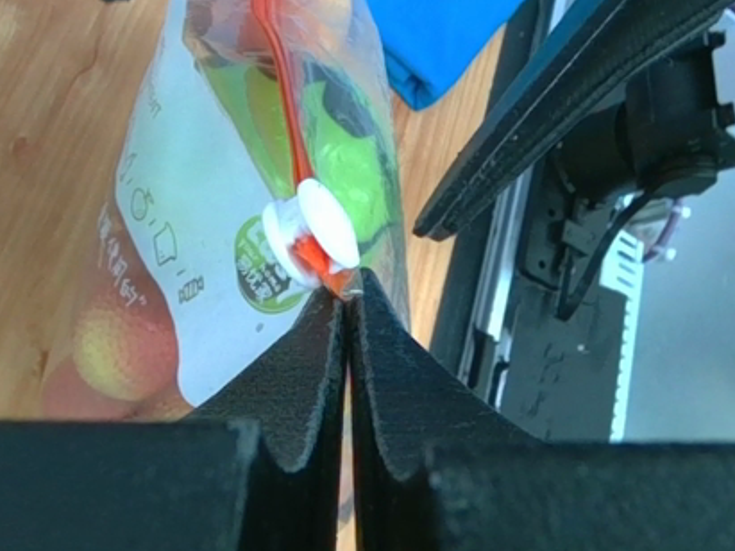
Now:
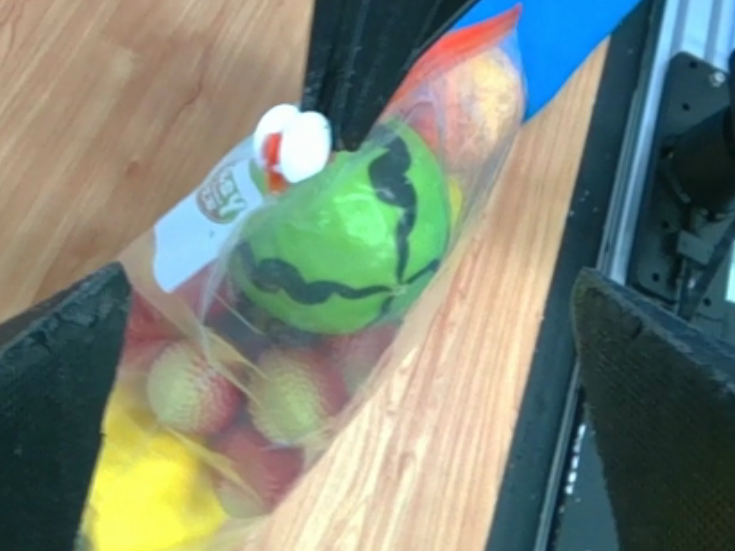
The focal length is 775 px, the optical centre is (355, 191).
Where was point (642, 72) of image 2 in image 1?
[533, 50]
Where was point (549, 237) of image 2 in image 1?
hidden
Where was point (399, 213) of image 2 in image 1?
moved
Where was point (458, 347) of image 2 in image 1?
hidden
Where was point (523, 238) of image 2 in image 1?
hidden
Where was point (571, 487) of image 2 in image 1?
hidden
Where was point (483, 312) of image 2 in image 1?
hidden
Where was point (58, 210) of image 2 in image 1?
out of view
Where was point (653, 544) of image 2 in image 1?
on the gripper
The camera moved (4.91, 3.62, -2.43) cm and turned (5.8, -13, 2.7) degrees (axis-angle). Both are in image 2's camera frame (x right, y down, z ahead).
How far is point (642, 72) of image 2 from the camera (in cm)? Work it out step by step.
In image 1: (533, 50)
Lens distortion: small
Without the rotation = (533, 50) rotated by (-5.8, 13, -2.7) degrees = (722, 109)
Parallax in x = 722 − 642 = 80 px
Pixels from centre = 722 − 355 = 367 px
Depth = (focal length × move right − pixels from centre × move ahead) / parallax = (775 × 4.91 − 367 × (-2.43)) / 80 = (3805.25 − (-891.81)) / 80 = 4697.06 / 80 = 58.7 cm
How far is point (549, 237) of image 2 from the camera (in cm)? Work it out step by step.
In image 1: hidden, so can't triangulate
Depth ≈ 50.2 cm
